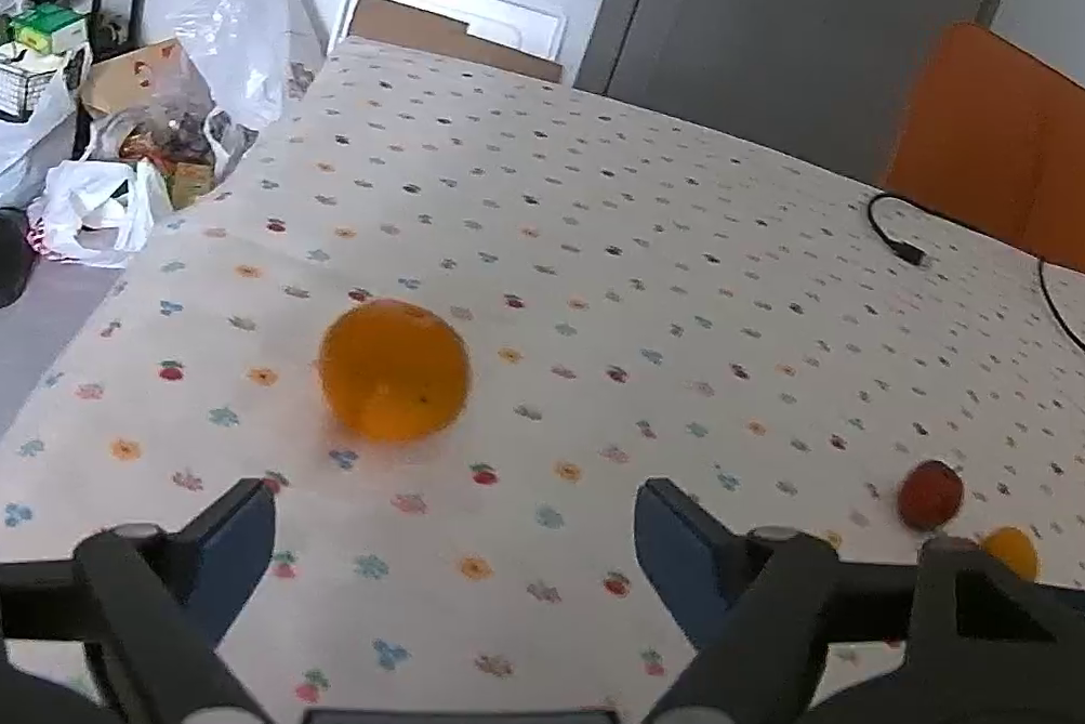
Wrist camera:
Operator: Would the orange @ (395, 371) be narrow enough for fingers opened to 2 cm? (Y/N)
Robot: N
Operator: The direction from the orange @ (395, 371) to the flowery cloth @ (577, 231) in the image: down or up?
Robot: Up
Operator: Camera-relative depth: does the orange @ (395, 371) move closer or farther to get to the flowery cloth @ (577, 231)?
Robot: Farther
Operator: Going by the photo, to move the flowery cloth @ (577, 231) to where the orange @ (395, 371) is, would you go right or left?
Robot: Left
